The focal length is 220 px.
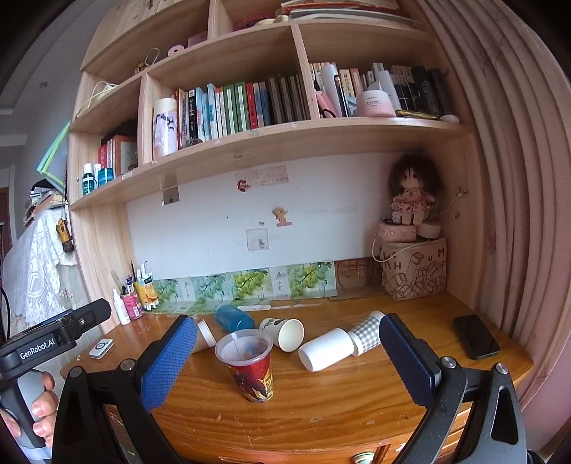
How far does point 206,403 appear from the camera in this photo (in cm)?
30.3

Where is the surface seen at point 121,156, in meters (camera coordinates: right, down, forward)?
(-0.585, -0.336, 0.548)

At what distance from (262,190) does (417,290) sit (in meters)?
0.566

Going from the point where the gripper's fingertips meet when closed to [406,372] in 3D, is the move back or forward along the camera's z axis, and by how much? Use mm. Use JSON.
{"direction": "back", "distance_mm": 55}

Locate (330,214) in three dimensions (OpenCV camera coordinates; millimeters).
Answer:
(130, -119, 677)

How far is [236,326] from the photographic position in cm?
49.9

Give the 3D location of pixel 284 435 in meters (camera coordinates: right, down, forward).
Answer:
(-0.006, 0.263, 0.236)

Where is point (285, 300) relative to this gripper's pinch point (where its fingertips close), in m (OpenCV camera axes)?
(-0.013, 0.120, 0.579)

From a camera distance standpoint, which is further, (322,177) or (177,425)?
(322,177)

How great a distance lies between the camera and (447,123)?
0.315 metres

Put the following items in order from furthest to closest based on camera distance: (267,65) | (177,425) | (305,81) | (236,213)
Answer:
(236,213), (267,65), (305,81), (177,425)

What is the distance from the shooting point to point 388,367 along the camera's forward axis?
0.336 meters

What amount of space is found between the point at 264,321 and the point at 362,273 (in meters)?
0.385

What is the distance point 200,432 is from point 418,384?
34.5 centimetres

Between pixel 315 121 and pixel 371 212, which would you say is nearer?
pixel 315 121

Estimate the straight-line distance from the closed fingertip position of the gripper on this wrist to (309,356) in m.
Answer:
0.268

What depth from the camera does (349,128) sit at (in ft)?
1.188

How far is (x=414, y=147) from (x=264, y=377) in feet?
2.239

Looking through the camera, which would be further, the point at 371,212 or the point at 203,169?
the point at 371,212

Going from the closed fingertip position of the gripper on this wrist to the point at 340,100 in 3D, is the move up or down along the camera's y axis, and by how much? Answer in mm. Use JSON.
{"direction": "up", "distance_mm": 337}

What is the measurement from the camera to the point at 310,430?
23.9 centimetres

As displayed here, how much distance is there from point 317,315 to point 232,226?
1.288 ft

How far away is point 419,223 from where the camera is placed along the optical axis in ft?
1.793

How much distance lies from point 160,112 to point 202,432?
0.655 m

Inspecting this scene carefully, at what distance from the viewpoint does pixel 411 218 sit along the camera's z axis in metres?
0.566

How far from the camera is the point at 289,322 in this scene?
43.9 centimetres

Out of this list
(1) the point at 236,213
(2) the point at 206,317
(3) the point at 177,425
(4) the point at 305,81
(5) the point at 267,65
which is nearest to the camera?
(3) the point at 177,425
